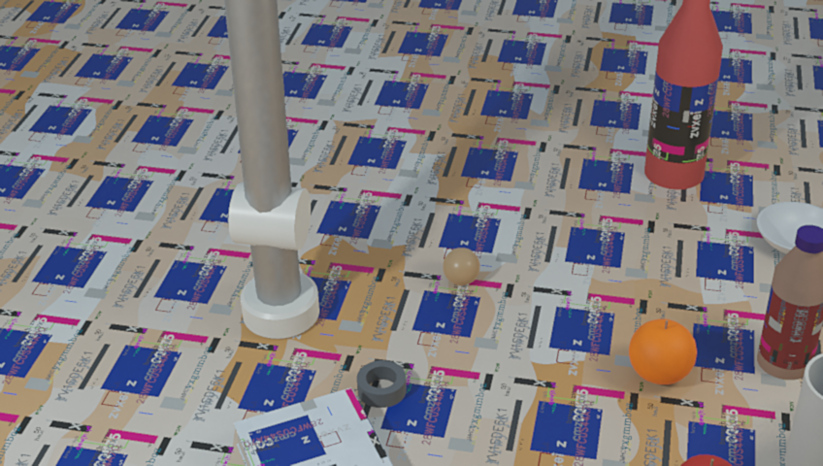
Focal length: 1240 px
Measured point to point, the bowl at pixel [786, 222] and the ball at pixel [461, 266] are 0.41 m apart.
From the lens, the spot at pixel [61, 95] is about 1.79 m away.
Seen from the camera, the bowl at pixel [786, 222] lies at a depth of 1.50 m.
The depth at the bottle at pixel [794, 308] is 1.24 m.
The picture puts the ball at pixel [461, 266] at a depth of 1.40 m.
